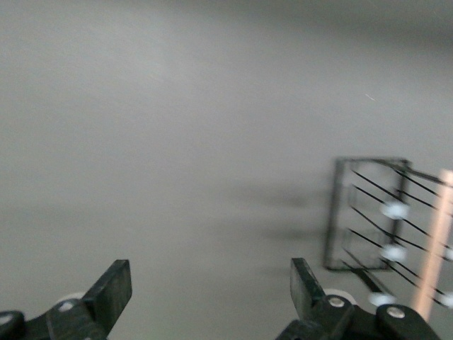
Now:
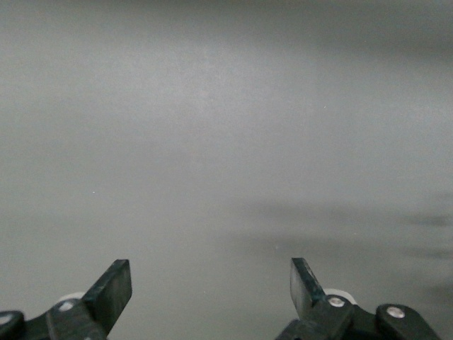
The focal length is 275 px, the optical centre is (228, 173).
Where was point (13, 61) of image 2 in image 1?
out of view
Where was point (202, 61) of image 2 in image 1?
[27, 14]
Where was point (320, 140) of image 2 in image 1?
[171, 115]
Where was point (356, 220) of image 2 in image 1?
[214, 202]
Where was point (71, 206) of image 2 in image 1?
out of view
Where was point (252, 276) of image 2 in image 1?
[107, 263]
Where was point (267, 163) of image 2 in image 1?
[114, 139]
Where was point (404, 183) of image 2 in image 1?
[262, 163]
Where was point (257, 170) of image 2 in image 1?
[104, 147]
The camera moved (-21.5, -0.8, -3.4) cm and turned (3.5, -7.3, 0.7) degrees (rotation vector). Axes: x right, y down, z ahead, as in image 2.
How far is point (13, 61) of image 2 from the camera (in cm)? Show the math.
Same point in image 1: out of view, so can't triangulate
Estimated depth ≈ 55.1 cm
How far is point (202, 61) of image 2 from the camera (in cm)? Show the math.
Same point in image 1: (27, 14)
Lens distortion: small
Without the rotation = (27, 14) rotated by (-3.5, 7.3, -0.7) degrees = (80, 49)
Shift in x = 80 - 202 = -122 px
Pixels from centre = 80 - 228 = -148 px
Depth = (focal length × move right - pixels from centre × move ahead) / shift = (275 × (-21.5) - (-148) × (-3.4)) / (-122) = (-5912.5 - 503.2) / (-122) = -6415.7 / (-122) = 52.6 cm
